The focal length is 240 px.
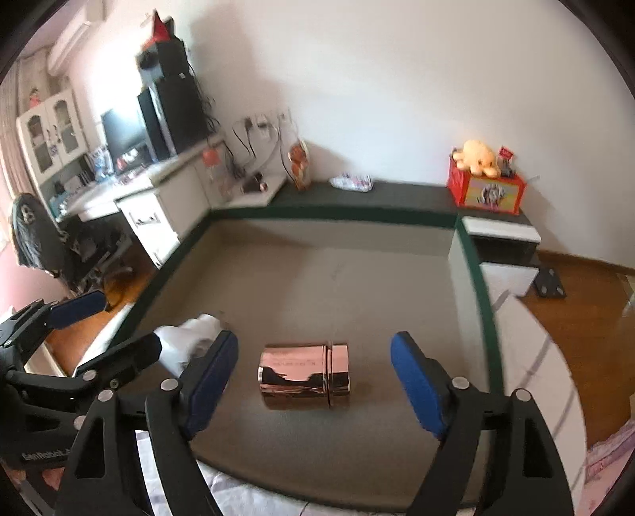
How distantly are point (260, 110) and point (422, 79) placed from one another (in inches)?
29.08

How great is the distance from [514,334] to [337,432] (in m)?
0.171

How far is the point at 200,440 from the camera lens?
13.5 cm

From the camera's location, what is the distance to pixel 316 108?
35.48 inches

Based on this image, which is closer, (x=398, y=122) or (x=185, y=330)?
(x=185, y=330)

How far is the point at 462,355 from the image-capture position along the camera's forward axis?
6.12 inches

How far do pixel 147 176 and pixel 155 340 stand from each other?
0.903 meters

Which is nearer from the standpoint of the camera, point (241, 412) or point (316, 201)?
point (241, 412)

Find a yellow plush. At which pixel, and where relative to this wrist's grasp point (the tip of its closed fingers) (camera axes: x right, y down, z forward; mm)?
[478,157], offset (632, -474, 570)

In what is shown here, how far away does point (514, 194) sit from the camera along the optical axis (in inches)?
28.44

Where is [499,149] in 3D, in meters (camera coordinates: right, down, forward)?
(0.863, -0.567, 0.781)

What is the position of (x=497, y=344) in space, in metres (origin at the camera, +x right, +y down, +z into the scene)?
(0.108, 0.042, 0.109)

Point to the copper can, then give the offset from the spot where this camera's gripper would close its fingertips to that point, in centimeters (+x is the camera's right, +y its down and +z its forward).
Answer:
(304, 375), offset (-0.5, 2.1, -0.2)

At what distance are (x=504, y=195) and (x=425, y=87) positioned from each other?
551 mm

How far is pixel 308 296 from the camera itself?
0.225m

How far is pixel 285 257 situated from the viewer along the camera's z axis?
0.870 ft

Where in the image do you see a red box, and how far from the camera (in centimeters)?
(484, 191), 76.8 centimeters

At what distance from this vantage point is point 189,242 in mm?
242

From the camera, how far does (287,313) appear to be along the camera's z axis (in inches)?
8.39

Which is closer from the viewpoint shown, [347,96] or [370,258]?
[370,258]
